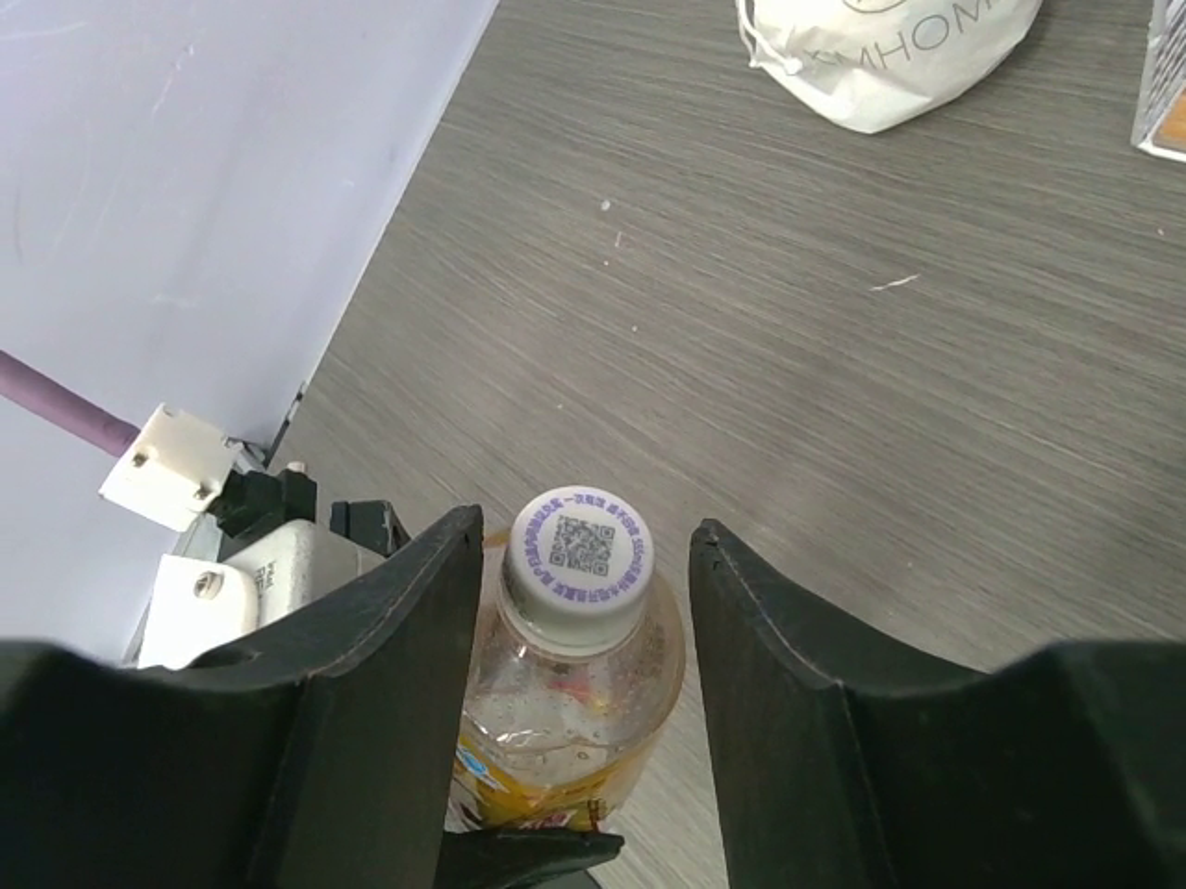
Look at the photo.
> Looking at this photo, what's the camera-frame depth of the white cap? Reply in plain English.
Around 5.4 inches.
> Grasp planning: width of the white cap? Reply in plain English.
Looks like 1.1 inches.
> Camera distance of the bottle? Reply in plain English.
The bottle sits about 5.4 inches away.
